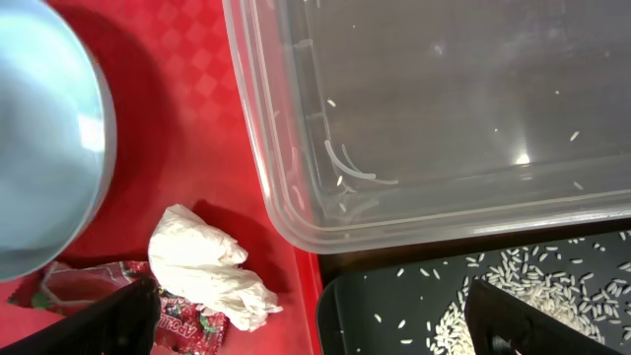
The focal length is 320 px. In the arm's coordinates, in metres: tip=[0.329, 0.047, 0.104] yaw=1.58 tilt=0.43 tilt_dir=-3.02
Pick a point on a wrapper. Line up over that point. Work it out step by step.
Wrapper: at (85, 286)
Spot straight below the gripper: (321, 233)
Offset right in the image ≈ -0.157 m
Offset up in the image ≈ -0.039 m
Image right, in the arm's axes = (cos(yaw), sin(yaw)) = (cos(1.58), sin(1.58)) = (-0.009, 1.000)
Image up, in the arm's axes = (-sin(yaw), cos(yaw)) = (-1.000, -0.009)
Move = offset right × image right + offset up × image up = -0.157 × (-0.009, 1.000) + (-0.039) × (-1.000, -0.009) = (0.040, -0.157) m
New position = tip + move = (0.329, 0.047) + (0.040, -0.157) = (0.369, -0.110) m
Length of the move = √(0.040² + (-0.157)²) = 0.162 m
Lined up to begin with (within 0.02 m)? 0.162 ≥ 0.02, so no
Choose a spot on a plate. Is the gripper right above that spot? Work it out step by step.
Plate: at (40, 138)
Spot straight below the gripper: (321, 233)
Offset right in the image ≈ -0.194 m
Offset up in the image ≈ 0.060 m
Image right, in the arm's axes = (cos(yaw), sin(yaw)) = (cos(1.58), sin(1.58)) = (-0.009, 1.000)
Image up, in the arm's axes = (-sin(yaw), cos(yaw)) = (-1.000, -0.009)
Move = offset right × image right + offset up × image up = -0.194 × (-0.009, 1.000) + 0.060 × (-1.000, -0.009) = (-0.058, -0.195) m
New position = tip + move = (0.329, 0.047) + (-0.058, -0.195) = (0.271, -0.148) m
Length of the move = √((-0.058)² + (-0.195)²) = 0.203 m
Lined up (within 0.02 m)? 0.203 ≥ 0.02, so no
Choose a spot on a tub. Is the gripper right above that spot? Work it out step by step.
Tub: at (267, 149)
Spot straight below the gripper: (321, 233)
Offset right in the image ≈ -0.017 m
Offset up in the image ≈ 0.044 m
Image right, in the arm's axes = (cos(yaw), sin(yaw)) = (cos(1.58), sin(1.58)) = (-0.009, 1.000)
Image up, in the arm's axes = (-sin(yaw), cos(yaw)) = (-1.000, -0.009)
Move = offset right × image right + offset up × image up = -0.017 × (-0.009, 1.000) + 0.044 × (-1.000, -0.009) = (-0.044, -0.017) m
New position = tip + move = (0.329, 0.047) + (-0.044, -0.017) = (0.285, 0.030) m
Length of the move = √((-0.044)² + (-0.017)²) = 0.047 m
Lined up (within 0.02 m)? 0.047 ≥ 0.02, so no
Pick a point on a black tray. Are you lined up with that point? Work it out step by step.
Black tray: at (374, 316)
Spot straight below the gripper: (321, 233)
Offset right in the image ≈ 0.034 m
Offset up in the image ≈ -0.054 m
Image right, in the arm's axes = (cos(yaw), sin(yaw)) = (cos(1.58), sin(1.58)) = (-0.009, 1.000)
Image up, in the arm's axes = (-sin(yaw), cos(yaw)) = (-1.000, -0.009)
Move = offset right × image right + offset up × image up = 0.034 × (-0.009, 1.000) + (-0.054) × (-1.000, -0.009) = (0.054, 0.034) m
New position = tip + move = (0.329, 0.047) + (0.054, 0.034) = (0.383, 0.081) m
Length of the move = √(0.054² + 0.034²) = 0.064 m
Lined up (within 0.02 m)? 0.064 ≥ 0.02, so no
